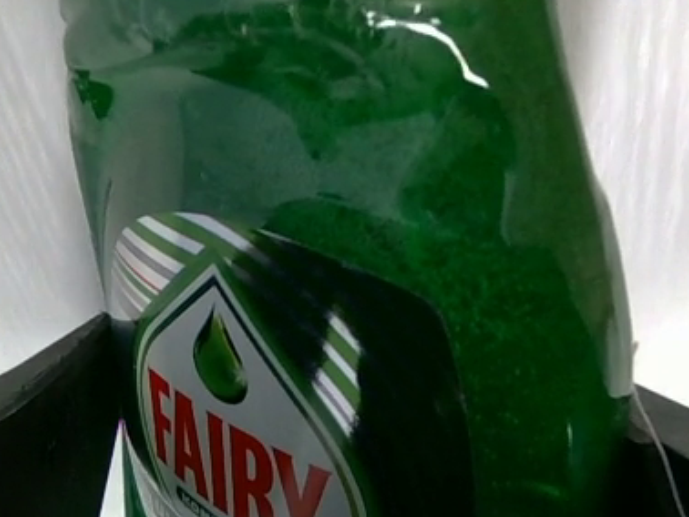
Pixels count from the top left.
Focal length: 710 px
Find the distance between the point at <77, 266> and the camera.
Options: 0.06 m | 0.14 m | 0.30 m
0.14 m
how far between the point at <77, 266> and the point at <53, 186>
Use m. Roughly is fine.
0.02 m
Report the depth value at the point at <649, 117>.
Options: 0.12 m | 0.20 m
0.12 m
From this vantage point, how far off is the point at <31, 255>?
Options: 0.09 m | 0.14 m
0.14 m
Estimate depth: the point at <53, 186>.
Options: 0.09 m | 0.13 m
0.13 m
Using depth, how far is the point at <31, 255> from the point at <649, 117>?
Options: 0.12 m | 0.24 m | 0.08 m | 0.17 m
0.12 m
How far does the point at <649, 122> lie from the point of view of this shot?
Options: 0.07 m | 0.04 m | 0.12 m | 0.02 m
0.12 m
